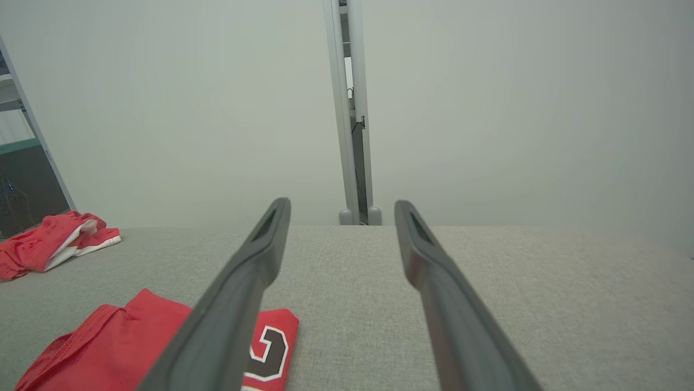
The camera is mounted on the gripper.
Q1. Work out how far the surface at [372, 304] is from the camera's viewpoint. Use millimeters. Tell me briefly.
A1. The distance from the camera to the surface at [372, 304] is 264 millimeters.

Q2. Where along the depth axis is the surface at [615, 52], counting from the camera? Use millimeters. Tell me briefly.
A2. Relative to the camera, the surface at [615, 52] sits at a depth of 514 millimeters.

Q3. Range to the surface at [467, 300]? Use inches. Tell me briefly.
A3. In this image, the depth of the surface at [467, 300] is roughly 2.7 inches.

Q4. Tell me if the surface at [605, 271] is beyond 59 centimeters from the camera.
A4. No.

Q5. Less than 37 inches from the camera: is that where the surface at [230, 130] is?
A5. Yes.

